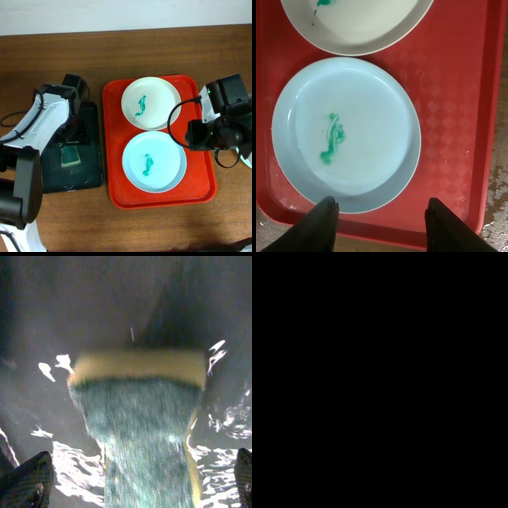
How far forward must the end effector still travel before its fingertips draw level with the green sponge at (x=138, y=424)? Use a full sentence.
The approach depth from the fingertips to the green sponge at (x=138, y=424) is about 0.009 metres.
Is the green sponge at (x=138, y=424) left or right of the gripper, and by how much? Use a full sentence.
The off-center distance of the green sponge at (x=138, y=424) from the gripper centerline is 0.002 metres left.
